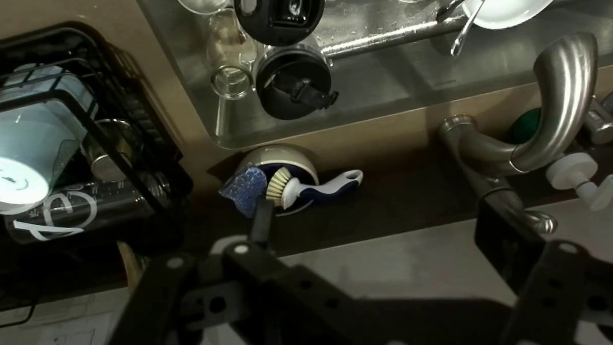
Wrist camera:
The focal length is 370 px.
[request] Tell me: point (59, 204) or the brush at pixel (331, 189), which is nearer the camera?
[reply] point (59, 204)
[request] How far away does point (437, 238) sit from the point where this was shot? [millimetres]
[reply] 571
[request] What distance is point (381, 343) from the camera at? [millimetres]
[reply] 71
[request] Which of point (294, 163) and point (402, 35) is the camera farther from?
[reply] point (402, 35)
